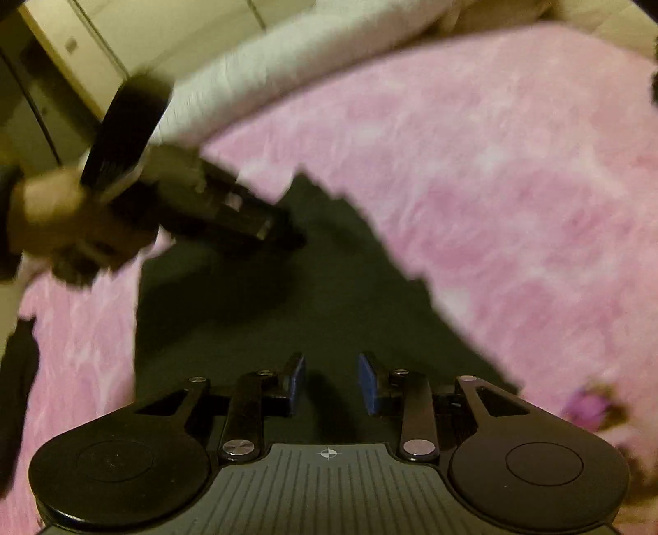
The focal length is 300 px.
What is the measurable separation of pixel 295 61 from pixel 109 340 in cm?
54.8

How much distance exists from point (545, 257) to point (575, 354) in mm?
66

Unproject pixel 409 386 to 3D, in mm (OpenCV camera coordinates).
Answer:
(27, 31, 85)

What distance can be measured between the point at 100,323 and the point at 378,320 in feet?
1.349

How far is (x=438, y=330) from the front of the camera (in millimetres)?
161

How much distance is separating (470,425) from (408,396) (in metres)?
0.021

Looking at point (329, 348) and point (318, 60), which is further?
point (318, 60)

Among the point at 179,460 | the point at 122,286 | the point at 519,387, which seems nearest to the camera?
the point at 179,460

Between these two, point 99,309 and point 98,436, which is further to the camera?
point 99,309

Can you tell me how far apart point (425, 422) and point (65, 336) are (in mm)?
601

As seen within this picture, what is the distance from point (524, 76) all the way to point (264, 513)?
0.457 m

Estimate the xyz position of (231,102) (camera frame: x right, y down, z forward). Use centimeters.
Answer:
(-17.2, -35.5, 50.2)

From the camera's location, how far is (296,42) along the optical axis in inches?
17.27

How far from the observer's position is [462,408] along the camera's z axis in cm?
7.2

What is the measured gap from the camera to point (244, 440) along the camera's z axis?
0.197 ft

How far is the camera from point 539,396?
0.386 ft

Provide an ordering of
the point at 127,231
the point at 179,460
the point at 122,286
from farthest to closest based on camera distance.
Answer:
1. the point at 122,286
2. the point at 127,231
3. the point at 179,460

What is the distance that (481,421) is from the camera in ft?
0.201

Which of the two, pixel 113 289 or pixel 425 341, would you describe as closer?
pixel 425 341

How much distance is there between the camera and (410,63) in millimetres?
341

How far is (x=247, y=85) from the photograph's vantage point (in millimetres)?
479

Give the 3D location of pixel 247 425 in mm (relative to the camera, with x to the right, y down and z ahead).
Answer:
(-17, 34, 67)

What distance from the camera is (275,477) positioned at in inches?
1.90
